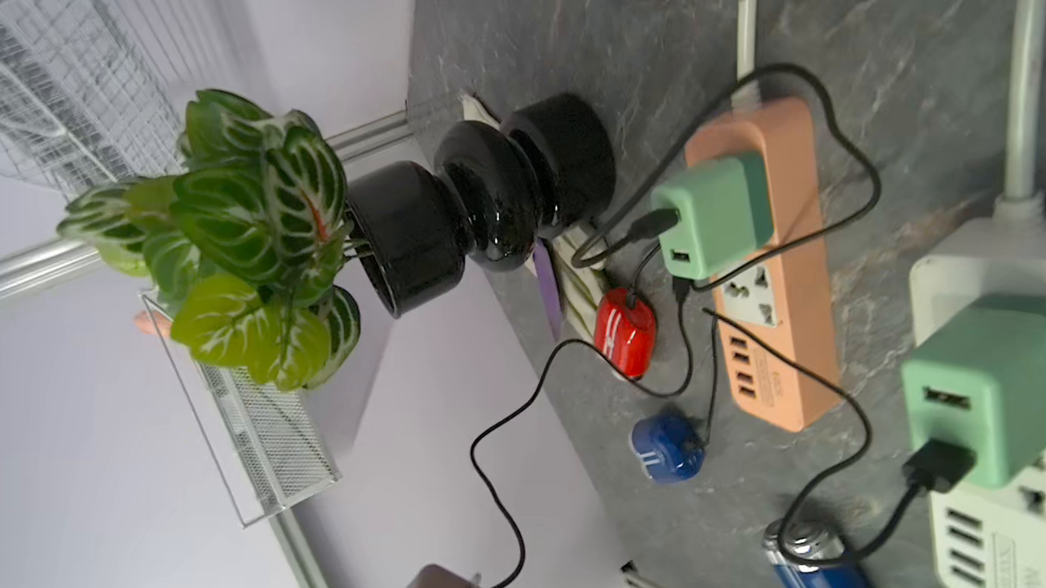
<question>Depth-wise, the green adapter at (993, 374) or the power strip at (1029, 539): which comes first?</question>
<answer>the green adapter</answer>
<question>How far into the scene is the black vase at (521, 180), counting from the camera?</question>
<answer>34.6 cm</answer>
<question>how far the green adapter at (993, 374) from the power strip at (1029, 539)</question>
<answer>10.2 cm</answer>
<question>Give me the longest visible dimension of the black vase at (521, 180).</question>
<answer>17.9 cm</answer>
